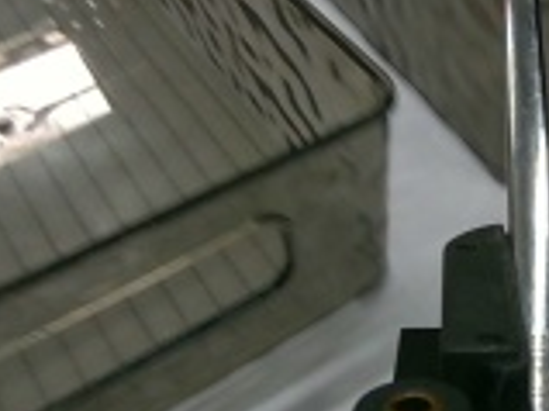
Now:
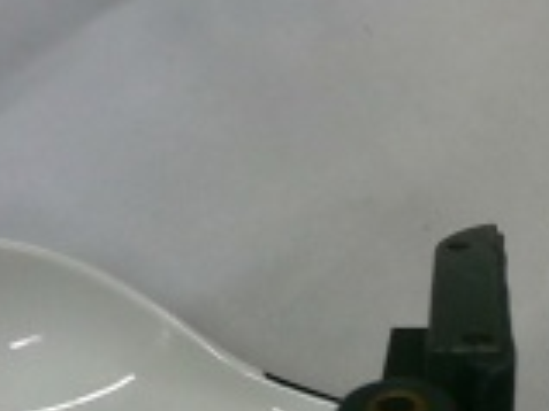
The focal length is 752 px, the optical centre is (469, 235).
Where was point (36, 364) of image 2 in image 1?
out of view
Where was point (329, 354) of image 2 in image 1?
out of view
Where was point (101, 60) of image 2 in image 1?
hidden
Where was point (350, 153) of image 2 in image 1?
out of view
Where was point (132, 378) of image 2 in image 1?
out of view
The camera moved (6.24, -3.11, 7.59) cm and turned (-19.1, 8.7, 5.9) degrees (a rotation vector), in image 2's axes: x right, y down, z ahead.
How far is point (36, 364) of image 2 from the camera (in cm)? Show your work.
Match in image 1: out of view, so can't triangulate
Depth ~ 13.3 cm
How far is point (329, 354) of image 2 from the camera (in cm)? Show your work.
Match in image 1: out of view, so can't triangulate
Depth ~ 14.3 cm
